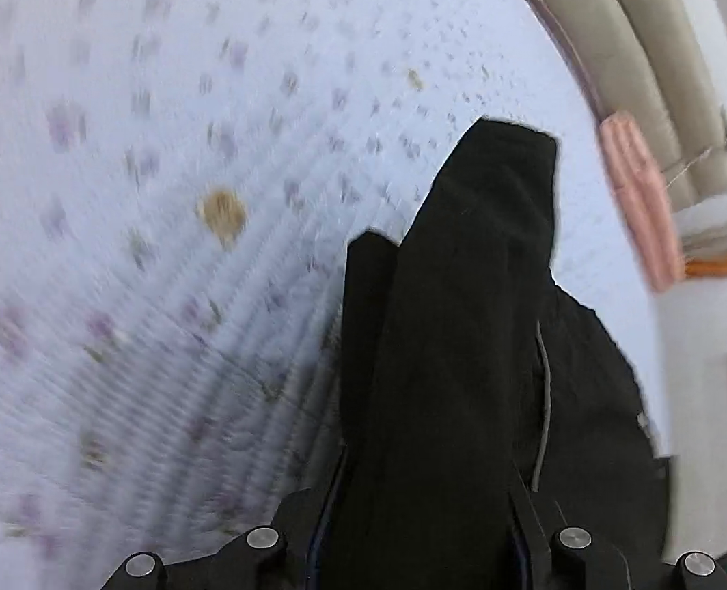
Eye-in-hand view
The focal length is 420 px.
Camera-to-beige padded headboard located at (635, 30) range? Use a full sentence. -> The camera sees the beige padded headboard located at (635, 30) at a depth of 118.2cm.
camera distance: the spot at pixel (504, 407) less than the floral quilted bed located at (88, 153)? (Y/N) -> Y
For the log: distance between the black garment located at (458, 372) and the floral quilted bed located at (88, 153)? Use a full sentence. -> The floral quilted bed located at (88, 153) lies at a distance from the black garment located at (458, 372) of about 15.0cm.
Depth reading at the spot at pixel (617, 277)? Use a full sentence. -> The spot at pixel (617, 277) sits 78.4cm from the camera.
